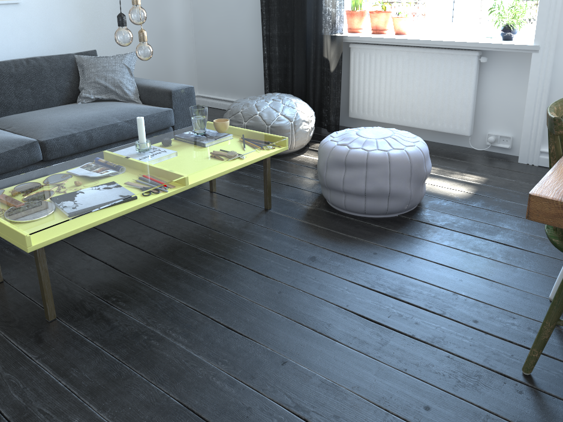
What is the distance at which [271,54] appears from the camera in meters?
4.27

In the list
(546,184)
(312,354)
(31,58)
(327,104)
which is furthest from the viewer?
(327,104)

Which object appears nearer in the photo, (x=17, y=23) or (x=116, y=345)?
(x=116, y=345)

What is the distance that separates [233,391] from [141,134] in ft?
4.46

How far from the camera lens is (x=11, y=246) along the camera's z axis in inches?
99.1

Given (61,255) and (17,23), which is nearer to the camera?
(61,255)

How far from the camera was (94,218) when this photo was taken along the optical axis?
1.96m

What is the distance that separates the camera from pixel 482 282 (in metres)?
2.18

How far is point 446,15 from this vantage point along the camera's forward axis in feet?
12.9

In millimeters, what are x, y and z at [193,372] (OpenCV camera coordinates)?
(-276, 507, 1725)

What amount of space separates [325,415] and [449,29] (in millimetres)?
3307

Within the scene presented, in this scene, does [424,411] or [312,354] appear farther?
[312,354]

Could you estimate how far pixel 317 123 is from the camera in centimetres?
431

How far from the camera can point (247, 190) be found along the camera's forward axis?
124 inches

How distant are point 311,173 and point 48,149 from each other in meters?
1.57

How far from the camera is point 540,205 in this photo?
1155 millimetres

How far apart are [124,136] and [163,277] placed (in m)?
1.38

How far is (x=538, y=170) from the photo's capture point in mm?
3352

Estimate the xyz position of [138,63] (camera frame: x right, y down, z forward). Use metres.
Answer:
(-1.29, -1.32, 4.62)

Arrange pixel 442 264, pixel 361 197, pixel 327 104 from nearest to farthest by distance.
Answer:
pixel 442 264 < pixel 361 197 < pixel 327 104

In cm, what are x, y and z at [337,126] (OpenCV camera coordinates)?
(45, -68, 418)

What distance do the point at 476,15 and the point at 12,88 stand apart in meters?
3.32

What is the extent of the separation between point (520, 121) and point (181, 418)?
2.98m
